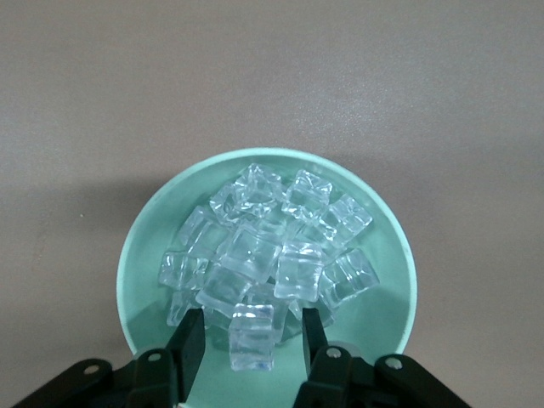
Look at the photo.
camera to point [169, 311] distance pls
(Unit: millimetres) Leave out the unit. 174
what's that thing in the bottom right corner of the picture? a black gripper finger
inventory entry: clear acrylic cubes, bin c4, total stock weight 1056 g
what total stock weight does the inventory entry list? 1056 g
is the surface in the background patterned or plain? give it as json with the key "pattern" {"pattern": "plain"}
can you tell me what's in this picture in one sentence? a mint-green bowl holding a pile of clear, ice-like cubes sits on a plain greyish-brown surface, with two black gripper fingers reaching in from the bottom.
